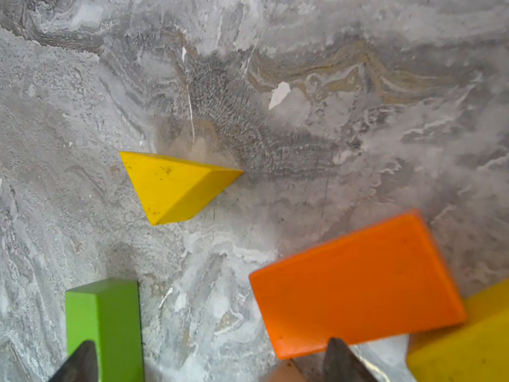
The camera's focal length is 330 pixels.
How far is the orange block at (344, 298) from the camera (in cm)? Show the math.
True size ≈ 6.0 cm
Edge pixels: (266, 326), (446, 263)
Size in the image = √((446 − 266)² + (326 − 263)²) = 191 px
Distance = focal length × true size ÷ size in the image = 330 × 6.0 ÷ 191 = 10.4 cm
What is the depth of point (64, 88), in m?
0.247
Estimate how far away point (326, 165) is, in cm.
13.9
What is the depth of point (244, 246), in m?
0.159
